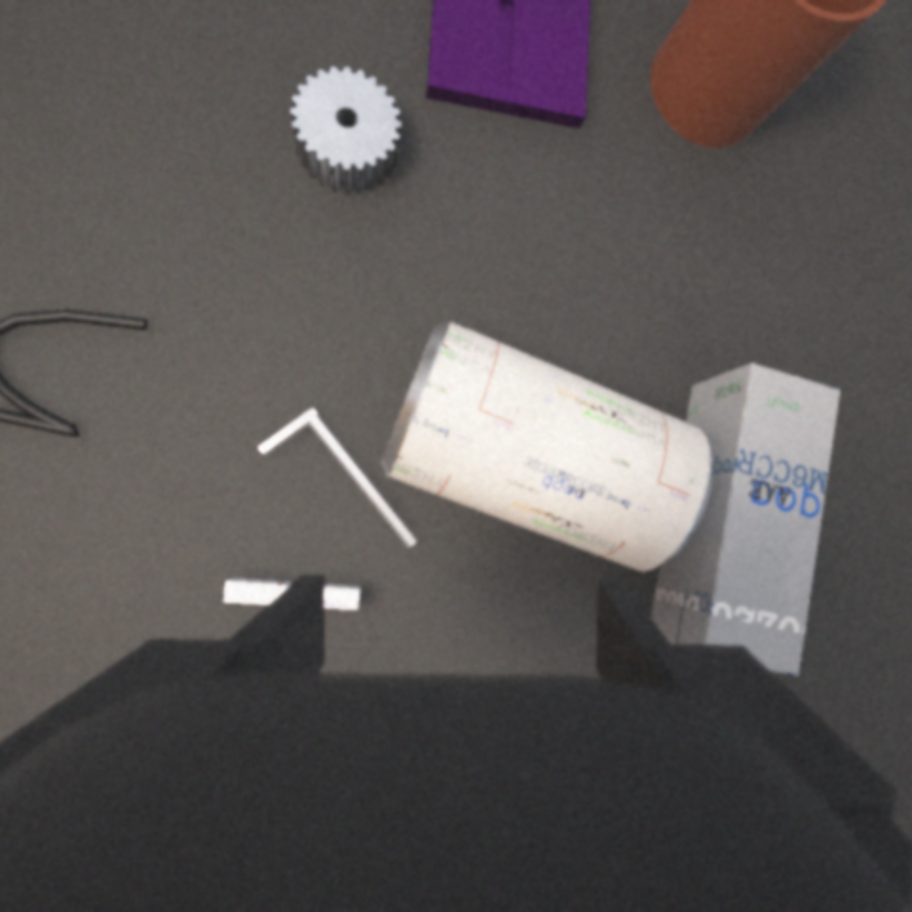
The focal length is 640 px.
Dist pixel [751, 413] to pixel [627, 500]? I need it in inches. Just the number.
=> 2.9
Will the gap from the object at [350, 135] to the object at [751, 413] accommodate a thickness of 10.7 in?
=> nope
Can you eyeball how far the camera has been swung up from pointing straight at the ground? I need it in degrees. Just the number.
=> 10
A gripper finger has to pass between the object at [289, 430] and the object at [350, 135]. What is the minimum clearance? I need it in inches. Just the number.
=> 3.9
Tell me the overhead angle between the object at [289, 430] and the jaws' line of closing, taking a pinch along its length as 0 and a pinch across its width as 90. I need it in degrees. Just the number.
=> 50
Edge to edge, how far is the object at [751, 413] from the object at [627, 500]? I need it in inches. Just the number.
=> 0.5
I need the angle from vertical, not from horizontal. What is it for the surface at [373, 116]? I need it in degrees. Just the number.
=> 90
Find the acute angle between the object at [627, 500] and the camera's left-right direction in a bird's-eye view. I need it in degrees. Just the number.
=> 21
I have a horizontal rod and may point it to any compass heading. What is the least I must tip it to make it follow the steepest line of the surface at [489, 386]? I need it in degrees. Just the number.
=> 13
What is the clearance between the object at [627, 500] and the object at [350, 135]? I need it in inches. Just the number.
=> 3.0
